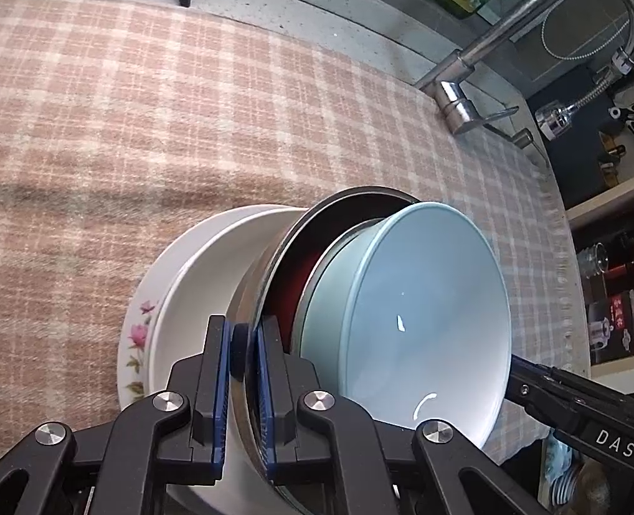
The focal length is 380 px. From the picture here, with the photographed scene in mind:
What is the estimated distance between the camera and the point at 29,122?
18.4 centimetres

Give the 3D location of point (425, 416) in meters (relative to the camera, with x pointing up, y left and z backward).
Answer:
(-0.066, -0.048, -0.147)

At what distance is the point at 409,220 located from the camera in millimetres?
136

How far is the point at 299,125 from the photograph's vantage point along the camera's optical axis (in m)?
0.307

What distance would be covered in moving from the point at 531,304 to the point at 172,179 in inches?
18.42

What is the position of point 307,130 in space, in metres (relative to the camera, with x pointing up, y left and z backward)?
(0.106, 0.006, -0.310)

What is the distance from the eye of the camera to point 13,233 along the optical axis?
0.169 meters

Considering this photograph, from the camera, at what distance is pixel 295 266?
129 mm

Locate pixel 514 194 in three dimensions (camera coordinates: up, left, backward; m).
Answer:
(0.085, -0.298, -0.511)

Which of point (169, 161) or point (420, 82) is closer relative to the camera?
point (169, 161)

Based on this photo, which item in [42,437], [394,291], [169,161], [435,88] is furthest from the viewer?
[435,88]

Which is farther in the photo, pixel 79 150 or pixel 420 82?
pixel 420 82

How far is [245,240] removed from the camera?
0.197 m

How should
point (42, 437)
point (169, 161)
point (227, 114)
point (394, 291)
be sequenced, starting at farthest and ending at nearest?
1. point (227, 114)
2. point (169, 161)
3. point (394, 291)
4. point (42, 437)

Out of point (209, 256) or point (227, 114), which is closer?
point (209, 256)

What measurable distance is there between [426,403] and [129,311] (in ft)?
0.481

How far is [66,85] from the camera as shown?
20.4 centimetres

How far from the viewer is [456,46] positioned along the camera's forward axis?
1.789 feet

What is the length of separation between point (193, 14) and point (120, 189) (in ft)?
0.654

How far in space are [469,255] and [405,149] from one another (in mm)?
250

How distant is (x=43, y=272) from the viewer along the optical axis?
6.87 inches

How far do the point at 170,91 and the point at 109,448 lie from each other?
0.259 m

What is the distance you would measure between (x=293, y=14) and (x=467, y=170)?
0.292 metres
